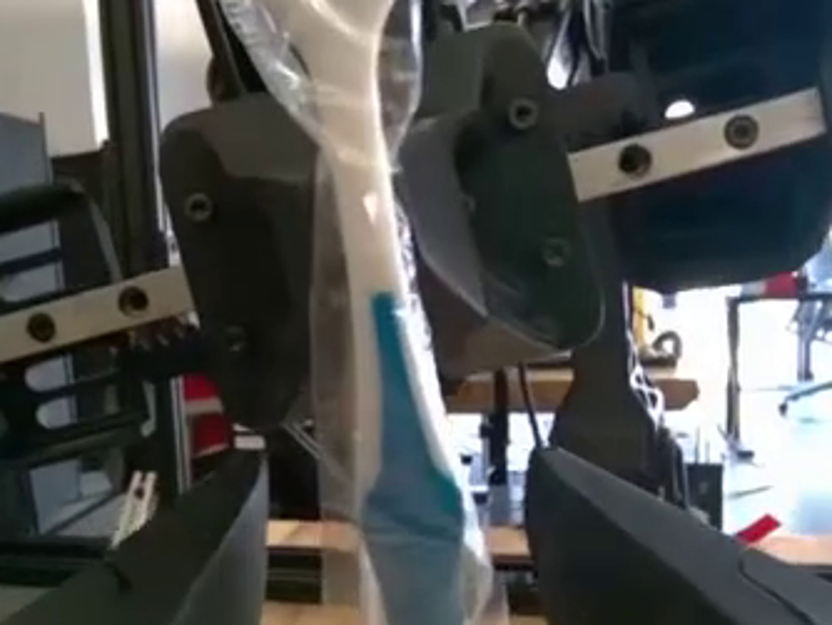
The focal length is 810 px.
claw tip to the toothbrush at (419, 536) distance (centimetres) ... 1.3
